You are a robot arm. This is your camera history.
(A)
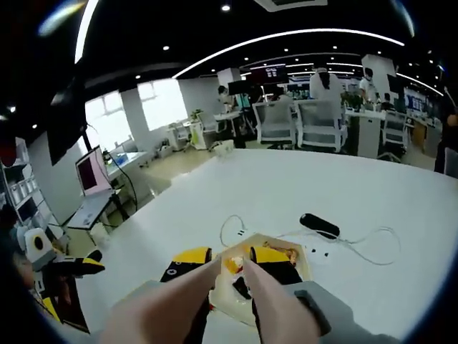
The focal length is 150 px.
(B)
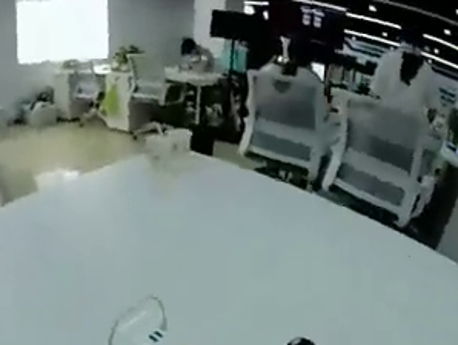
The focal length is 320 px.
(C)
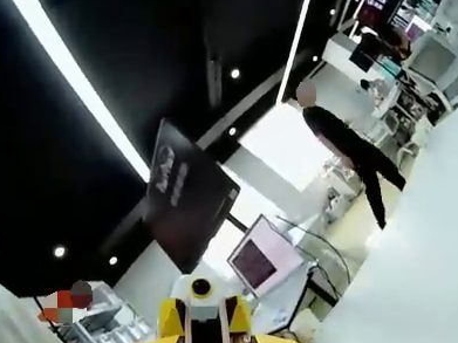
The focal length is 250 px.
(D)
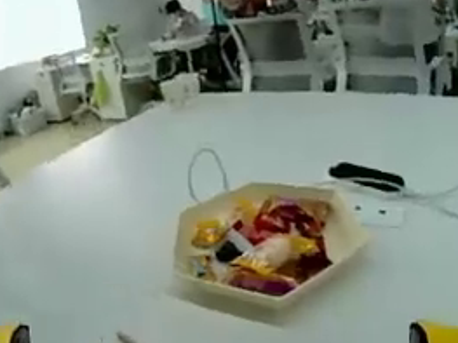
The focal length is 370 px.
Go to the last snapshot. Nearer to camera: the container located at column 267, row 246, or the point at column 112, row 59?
The container located at column 267, row 246.

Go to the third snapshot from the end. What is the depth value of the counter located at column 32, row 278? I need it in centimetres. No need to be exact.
40 cm.

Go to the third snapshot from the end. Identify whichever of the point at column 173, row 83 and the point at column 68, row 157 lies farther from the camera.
The point at column 173, row 83.

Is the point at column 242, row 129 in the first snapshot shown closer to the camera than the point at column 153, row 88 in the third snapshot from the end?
No.

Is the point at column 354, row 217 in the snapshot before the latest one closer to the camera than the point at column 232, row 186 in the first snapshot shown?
No.

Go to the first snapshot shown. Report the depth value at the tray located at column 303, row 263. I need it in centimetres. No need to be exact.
24 cm.

